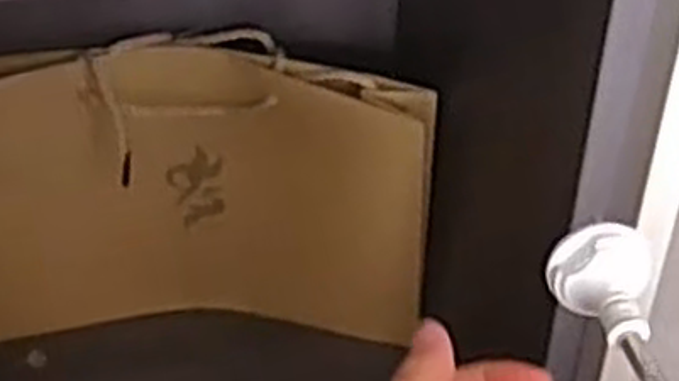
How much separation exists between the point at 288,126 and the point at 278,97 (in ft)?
0.070

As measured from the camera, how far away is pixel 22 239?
2.569 feet

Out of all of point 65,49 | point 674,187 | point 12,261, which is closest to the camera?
point 674,187

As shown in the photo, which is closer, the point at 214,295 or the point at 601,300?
the point at 601,300

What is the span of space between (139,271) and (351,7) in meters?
0.242

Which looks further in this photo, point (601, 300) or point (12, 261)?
point (12, 261)

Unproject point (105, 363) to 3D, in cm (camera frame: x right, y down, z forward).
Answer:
(-17.3, 12.8, 87.6)

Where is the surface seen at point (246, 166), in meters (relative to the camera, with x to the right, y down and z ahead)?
(-0.060, -0.015, 0.764)

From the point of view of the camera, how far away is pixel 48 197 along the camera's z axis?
76.8 centimetres

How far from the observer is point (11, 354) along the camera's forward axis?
2.718 feet

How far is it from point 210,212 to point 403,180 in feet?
0.507

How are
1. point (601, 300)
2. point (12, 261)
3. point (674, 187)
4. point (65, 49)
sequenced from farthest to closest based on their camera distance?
point (12, 261) → point (65, 49) → point (674, 187) → point (601, 300)

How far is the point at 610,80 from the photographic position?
46.7 cm

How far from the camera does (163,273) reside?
2.746 ft

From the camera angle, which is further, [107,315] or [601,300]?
[107,315]

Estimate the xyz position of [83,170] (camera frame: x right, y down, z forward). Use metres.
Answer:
(-0.163, -0.013, 0.764)

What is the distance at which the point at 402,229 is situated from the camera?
744 mm

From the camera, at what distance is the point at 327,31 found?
0.752m

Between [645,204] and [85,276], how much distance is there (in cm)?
45.4

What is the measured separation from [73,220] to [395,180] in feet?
0.729

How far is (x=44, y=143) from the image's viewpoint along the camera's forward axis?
738mm

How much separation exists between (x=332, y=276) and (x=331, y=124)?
133 mm

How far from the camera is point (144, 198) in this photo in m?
0.793
